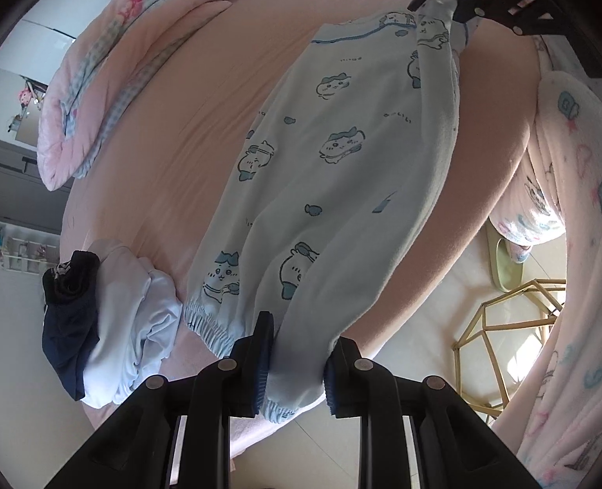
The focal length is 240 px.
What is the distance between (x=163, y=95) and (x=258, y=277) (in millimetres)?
435

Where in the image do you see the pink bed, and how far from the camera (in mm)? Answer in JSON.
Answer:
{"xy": [160, 152], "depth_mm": 264}

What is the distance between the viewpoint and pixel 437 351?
0.587m

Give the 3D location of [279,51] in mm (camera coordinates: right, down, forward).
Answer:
(-21, -208, 197)

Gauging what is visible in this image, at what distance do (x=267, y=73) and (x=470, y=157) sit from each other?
0.199m

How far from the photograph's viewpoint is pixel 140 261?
0.229 meters

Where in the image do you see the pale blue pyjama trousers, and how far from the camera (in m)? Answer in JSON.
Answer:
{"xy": [320, 175], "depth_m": 0.122}

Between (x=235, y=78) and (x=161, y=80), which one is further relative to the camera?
(x=161, y=80)

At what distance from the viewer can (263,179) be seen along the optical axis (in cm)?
14.5

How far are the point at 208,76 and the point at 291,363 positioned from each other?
0.357 metres

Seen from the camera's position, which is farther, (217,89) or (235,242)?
(217,89)

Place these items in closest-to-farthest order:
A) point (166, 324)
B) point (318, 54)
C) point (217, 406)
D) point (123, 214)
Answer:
point (217, 406) < point (318, 54) < point (166, 324) < point (123, 214)

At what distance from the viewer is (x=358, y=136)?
0.375 ft

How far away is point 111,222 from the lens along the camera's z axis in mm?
317

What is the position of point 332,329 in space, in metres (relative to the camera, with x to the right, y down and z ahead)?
(0.013, 0.035, 0.094)

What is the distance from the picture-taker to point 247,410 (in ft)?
0.204

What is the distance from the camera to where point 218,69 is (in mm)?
250

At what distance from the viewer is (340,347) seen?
90 mm

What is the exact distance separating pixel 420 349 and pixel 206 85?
803 millimetres
